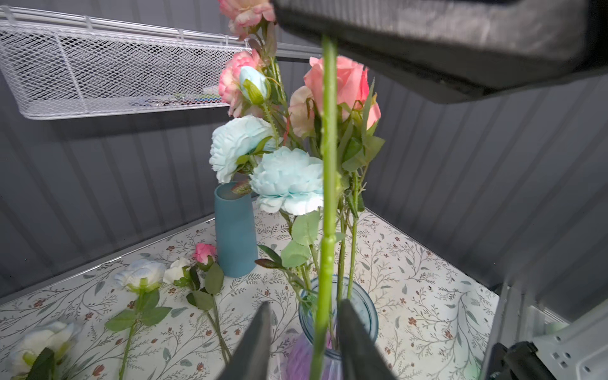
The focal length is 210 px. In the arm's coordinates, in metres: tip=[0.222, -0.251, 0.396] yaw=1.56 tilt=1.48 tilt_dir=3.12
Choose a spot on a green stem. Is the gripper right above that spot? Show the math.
Green stem: at (330, 46)
Where the gripper would land: below the picture
Offset right in the picture ≈ -0.001 m
Offset up in the picture ≈ 0.024 m
Picture right, in the arm's axes = (cos(yaw), sin(yaw)) = (cos(1.56), sin(1.56)) = (0.011, 1.000)
Picture up, in the arm's axes = (-sin(yaw), cos(yaw)) = (-1.000, 0.011)
Move = offset right × picture right + offset up × picture up = -0.001 × (0.011, 1.000) + 0.024 × (-1.000, 0.011) = (-0.024, -0.001) m
Goal = tip + move = (0.222, -0.251) + (-0.024, -0.001) = (0.198, -0.252) m
Distance to move = √((-0.024)² + (-0.001)²) = 0.024 m
Lined up (within 0.02 m)? 0.024 ≥ 0.02, so no
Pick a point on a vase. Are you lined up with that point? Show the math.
Vase: at (235, 226)
Where the gripper would land: below the picture
Offset right in the picture ≈ -0.119 m
Offset up in the picture ≈ 0.296 m
Picture right, in the arm's axes = (cos(yaw), sin(yaw)) = (cos(1.56), sin(1.56)) = (0.011, 1.000)
Picture up, in the arm's axes = (-sin(yaw), cos(yaw)) = (-1.000, 0.011)
Move = offset right × picture right + offset up × picture up = -0.119 × (0.011, 1.000) + 0.296 × (-1.000, 0.011) = (-0.297, -0.116) m
Goal = tip + move = (0.222, -0.251) + (-0.297, -0.116) = (-0.075, -0.367) m
Distance to move = √((-0.297)² + (-0.116)²) = 0.319 m
Lined up (within 0.02 m)? 0.319 ≥ 0.02, so no
